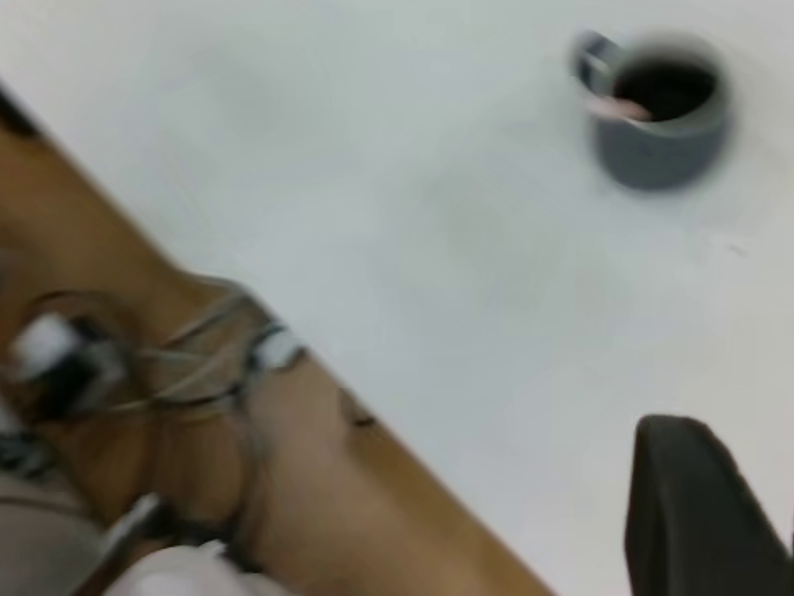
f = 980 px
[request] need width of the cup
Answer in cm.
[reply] 7.7 cm
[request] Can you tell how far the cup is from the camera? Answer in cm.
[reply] 61.0 cm
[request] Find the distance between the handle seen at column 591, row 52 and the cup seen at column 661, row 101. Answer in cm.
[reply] 6.5 cm
